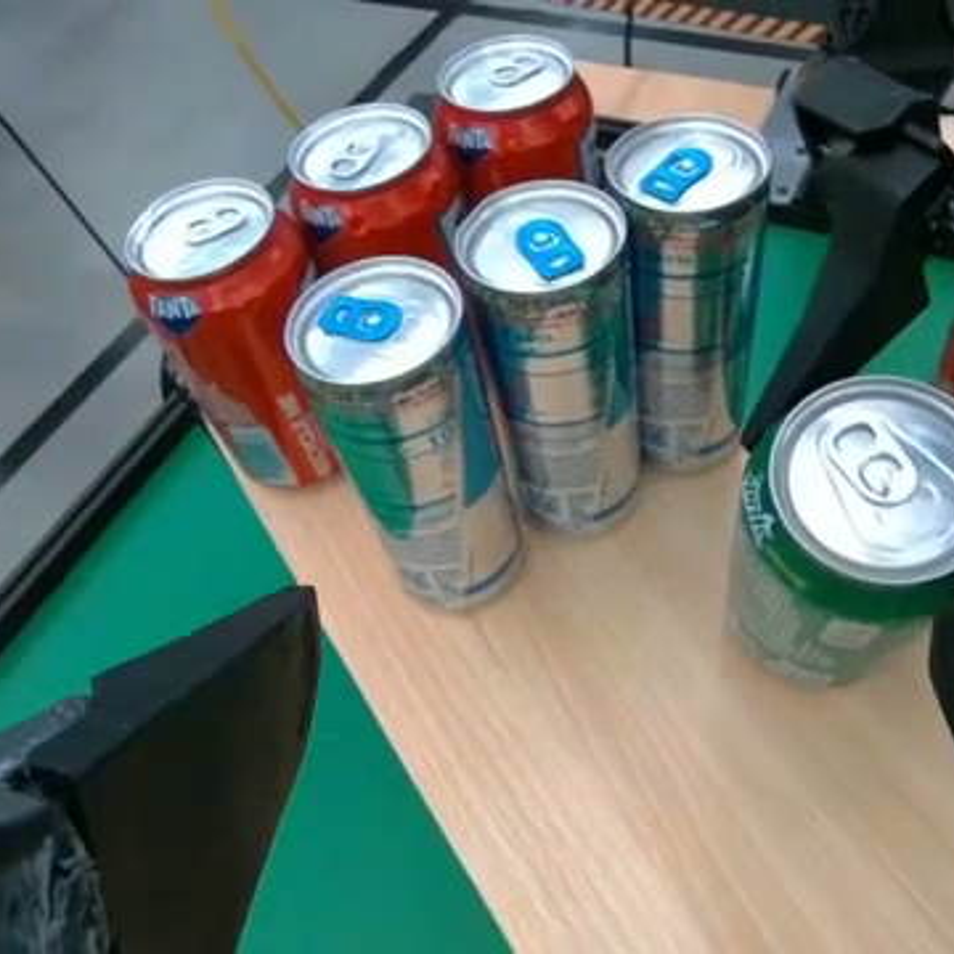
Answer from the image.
Query: For the silver-topped can @ (380, 332) to have a smaller x coordinate than the red can @ (215, 250), which way must the x-axis increase across the image: left or right?
Result: left
Query: In the camera image, which way does the gripper travel when it goes straight from the red can @ (215, 250) over to the silver-topped can @ (380, 332): right or left?
Result: right
